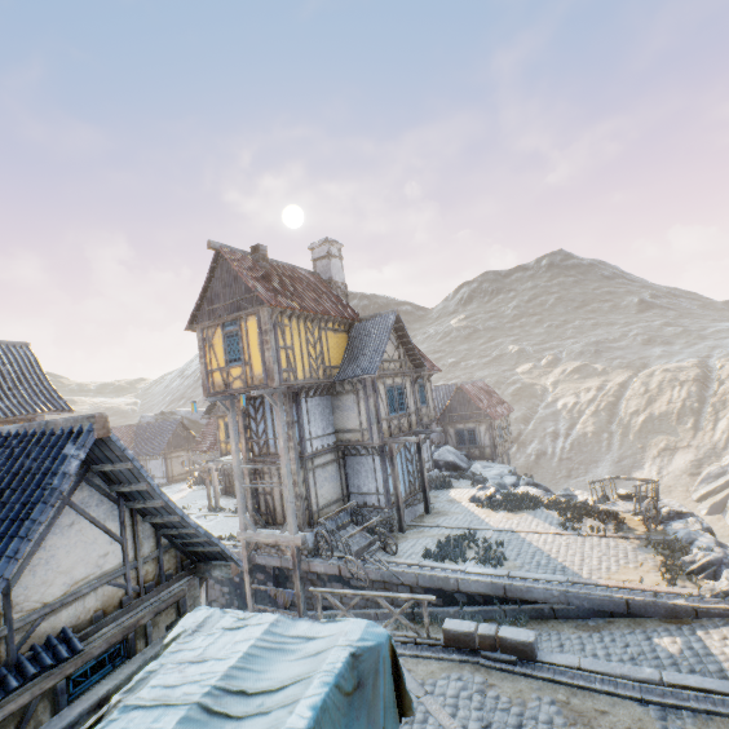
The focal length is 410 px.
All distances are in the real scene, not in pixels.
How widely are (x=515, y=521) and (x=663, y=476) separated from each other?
36.2 m

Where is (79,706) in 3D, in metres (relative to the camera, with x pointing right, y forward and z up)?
(-3.34, 4.72, -4.00)

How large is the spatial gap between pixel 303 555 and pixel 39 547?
489 inches

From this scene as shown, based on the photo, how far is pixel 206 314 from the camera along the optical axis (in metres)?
17.4

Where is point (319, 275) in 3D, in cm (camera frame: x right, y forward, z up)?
(-247, 2268, 482)

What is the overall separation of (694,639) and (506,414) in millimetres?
25013

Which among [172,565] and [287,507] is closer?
[172,565]

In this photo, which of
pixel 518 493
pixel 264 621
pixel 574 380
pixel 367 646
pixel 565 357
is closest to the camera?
pixel 367 646

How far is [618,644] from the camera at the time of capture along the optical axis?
10.1 meters

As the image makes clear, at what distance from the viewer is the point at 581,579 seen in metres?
12.0

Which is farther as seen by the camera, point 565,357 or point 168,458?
point 565,357

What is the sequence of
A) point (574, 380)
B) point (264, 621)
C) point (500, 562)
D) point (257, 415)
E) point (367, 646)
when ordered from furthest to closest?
point (574, 380) → point (257, 415) → point (500, 562) → point (264, 621) → point (367, 646)

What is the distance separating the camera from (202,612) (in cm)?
654

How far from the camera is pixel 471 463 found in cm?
3012

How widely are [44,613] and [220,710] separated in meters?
2.66

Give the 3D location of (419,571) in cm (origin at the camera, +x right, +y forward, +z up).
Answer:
(184, 1388, -701)

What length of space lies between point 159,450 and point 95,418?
121 ft

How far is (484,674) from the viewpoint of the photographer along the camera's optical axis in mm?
8836

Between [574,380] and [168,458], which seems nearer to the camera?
[168,458]

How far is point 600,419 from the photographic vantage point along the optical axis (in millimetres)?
56009

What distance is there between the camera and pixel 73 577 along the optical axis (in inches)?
218

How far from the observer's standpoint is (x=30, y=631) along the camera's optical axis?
497 cm

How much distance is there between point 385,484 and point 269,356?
779cm
